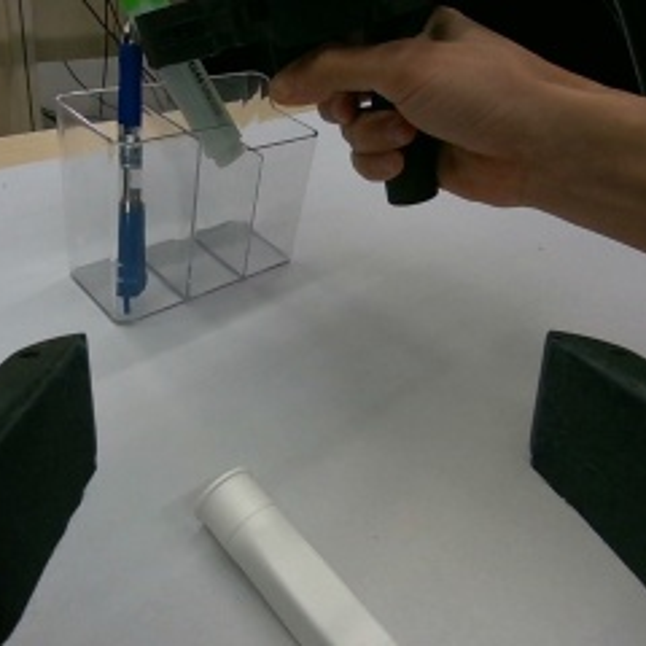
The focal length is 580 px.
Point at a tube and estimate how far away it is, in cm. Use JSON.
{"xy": [283, 558], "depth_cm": 19.5}
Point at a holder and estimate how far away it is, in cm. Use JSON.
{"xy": [238, 203], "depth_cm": 30.8}
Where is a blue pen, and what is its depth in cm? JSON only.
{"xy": [130, 173], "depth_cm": 25.2}
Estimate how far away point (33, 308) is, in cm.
30.5
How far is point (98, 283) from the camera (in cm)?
30.4
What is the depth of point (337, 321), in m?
0.335
